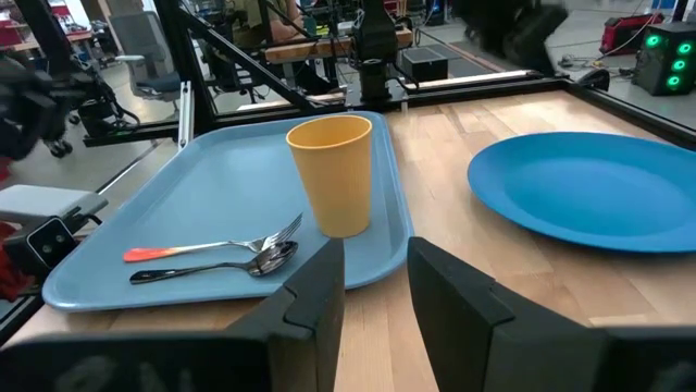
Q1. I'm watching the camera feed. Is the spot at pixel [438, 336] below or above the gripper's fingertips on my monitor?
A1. below

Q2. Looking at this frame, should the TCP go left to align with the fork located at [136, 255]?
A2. yes

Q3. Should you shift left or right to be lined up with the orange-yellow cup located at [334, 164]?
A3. left

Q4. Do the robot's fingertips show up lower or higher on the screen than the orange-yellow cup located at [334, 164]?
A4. lower

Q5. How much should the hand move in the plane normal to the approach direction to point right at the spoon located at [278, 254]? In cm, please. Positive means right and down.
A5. -7.4, 10.9

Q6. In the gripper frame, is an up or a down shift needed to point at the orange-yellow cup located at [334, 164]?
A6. down

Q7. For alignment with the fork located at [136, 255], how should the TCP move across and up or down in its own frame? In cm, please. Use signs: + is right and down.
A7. -23.5, 13.4

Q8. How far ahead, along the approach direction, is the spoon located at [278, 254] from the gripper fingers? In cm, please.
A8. 19.2

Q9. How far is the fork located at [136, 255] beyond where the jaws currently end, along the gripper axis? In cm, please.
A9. 23.0

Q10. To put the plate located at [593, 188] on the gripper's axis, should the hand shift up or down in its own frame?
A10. down

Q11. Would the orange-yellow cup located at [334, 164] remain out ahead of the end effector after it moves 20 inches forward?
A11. no

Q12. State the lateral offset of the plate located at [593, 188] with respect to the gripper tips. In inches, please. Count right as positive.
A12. 10.1

